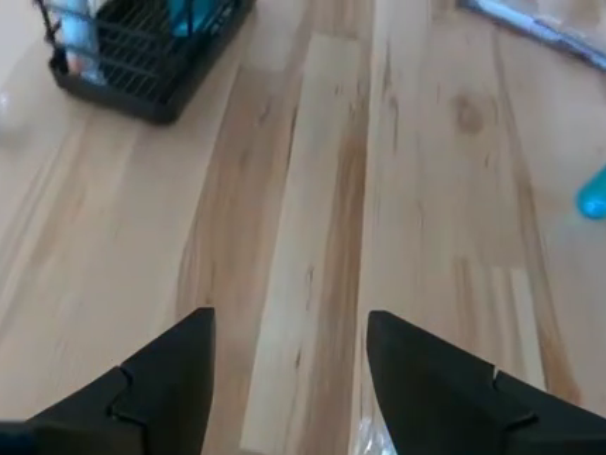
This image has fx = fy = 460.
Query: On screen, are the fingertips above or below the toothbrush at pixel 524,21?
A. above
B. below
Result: B. below
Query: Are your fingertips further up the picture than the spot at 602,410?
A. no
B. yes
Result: B. yes
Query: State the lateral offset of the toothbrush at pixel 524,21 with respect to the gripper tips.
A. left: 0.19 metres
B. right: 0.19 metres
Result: B. right: 0.19 metres
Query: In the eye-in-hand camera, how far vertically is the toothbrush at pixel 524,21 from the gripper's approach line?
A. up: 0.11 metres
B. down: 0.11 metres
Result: A. up: 0.11 metres
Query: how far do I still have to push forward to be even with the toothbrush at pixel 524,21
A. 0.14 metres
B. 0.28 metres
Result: B. 0.28 metres
